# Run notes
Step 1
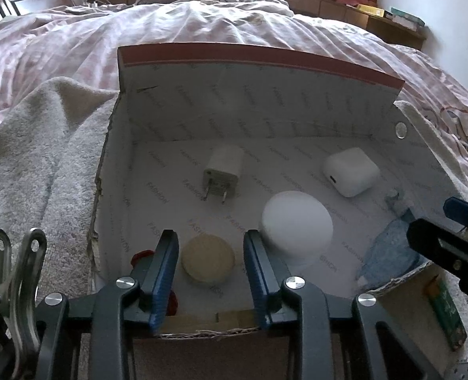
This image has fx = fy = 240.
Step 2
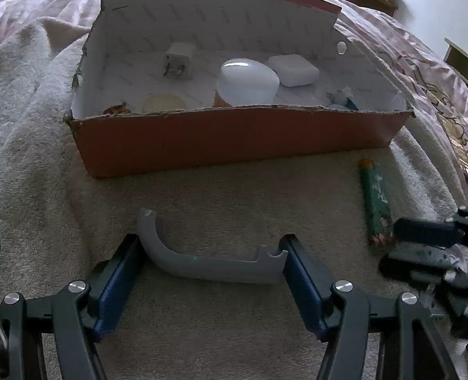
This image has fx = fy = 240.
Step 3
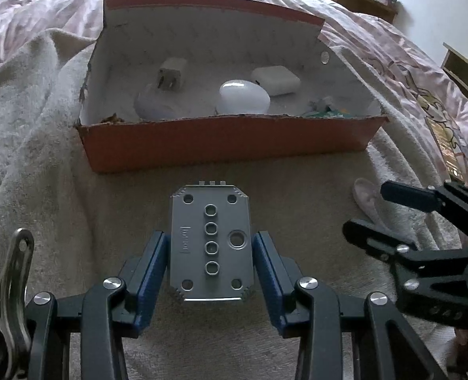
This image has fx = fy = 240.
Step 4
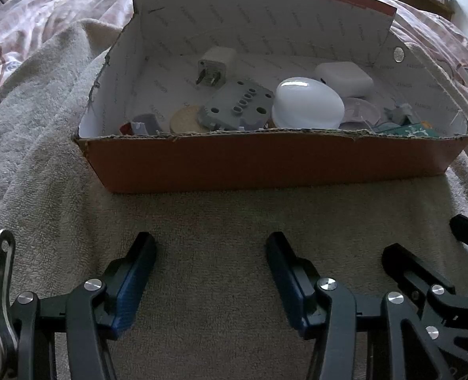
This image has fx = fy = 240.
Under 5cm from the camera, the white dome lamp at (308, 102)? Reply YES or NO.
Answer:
NO
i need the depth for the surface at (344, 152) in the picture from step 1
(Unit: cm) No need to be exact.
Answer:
20
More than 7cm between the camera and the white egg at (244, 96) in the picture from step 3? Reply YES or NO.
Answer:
YES
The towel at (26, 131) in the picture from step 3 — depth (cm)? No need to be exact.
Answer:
15
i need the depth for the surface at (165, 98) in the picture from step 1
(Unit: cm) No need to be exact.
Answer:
18
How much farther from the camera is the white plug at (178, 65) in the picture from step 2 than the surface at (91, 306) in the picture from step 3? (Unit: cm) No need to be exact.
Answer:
12
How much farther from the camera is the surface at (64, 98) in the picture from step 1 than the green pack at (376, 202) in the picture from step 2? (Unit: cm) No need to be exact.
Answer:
5
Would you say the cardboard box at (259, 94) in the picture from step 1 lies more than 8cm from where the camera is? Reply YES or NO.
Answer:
YES
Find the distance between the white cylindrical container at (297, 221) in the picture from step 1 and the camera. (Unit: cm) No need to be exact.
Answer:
12
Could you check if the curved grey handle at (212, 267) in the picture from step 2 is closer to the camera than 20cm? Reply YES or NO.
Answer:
YES
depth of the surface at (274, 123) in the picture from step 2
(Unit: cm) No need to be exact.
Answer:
13
